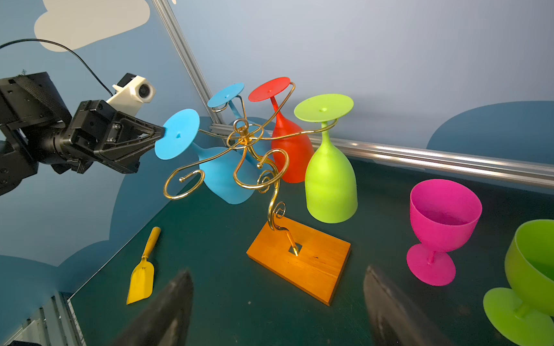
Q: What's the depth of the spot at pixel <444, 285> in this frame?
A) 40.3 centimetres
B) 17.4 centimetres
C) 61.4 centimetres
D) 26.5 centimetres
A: A
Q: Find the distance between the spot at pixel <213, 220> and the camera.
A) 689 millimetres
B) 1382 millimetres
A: A
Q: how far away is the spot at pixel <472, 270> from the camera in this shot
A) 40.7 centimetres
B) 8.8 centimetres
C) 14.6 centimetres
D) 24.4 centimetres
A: A
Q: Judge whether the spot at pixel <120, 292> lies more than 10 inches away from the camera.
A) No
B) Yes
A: B
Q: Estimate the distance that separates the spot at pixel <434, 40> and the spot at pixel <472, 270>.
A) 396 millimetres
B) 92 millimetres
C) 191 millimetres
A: A
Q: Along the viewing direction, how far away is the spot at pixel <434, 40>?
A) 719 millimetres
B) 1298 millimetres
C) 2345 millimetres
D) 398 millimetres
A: D
